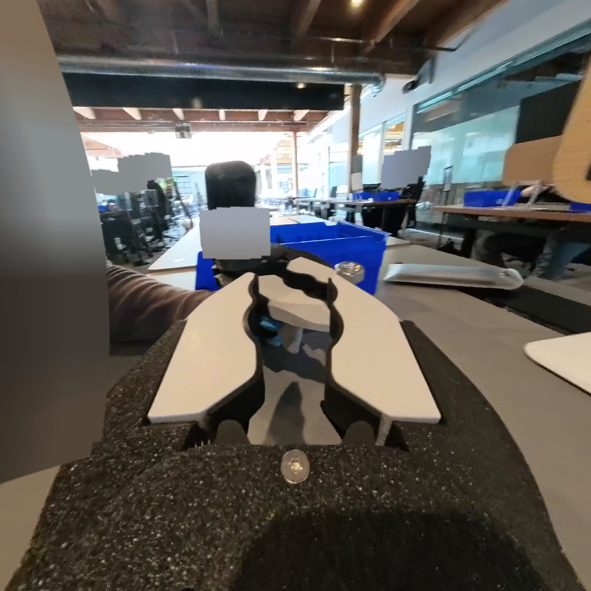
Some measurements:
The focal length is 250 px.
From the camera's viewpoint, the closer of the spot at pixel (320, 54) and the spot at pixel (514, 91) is the spot at pixel (514, 91).
